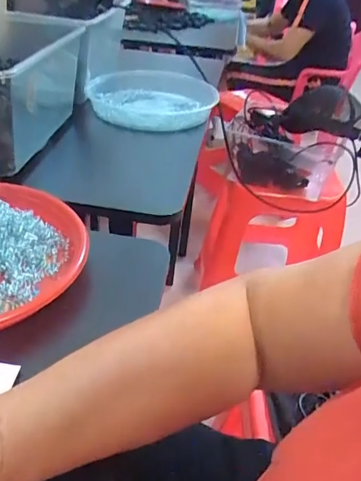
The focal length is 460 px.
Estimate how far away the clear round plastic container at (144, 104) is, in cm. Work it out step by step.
Opposite edges: (88, 98), (219, 98)
Actual size ≈ 24.5 cm
Size in pixels = 219 - 88 = 131 px
Depth = focal length * actual size / size in pixels = 460 * 24.5 / 131 = 86.0 cm
